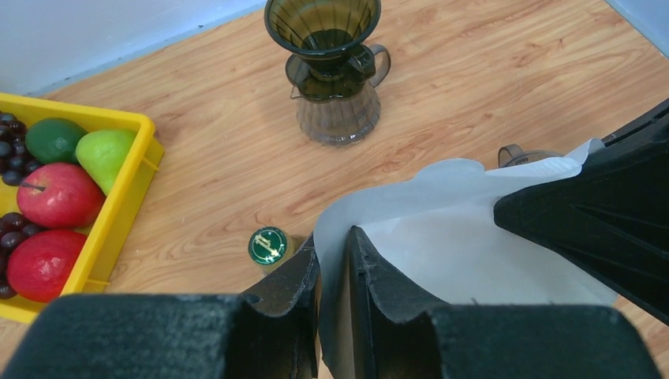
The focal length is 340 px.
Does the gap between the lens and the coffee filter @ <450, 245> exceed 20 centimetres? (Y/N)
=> N
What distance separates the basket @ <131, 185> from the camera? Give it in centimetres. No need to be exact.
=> Approximately 41 centimetres.
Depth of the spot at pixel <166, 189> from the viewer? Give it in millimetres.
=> Roughly 442 millimetres from the viewpoint.
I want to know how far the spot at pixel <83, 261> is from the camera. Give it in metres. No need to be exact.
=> Somewhere near 0.35 metres.
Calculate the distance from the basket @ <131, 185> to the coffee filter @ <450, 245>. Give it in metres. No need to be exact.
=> The distance is about 0.39 metres.
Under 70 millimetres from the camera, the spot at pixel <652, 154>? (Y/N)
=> N
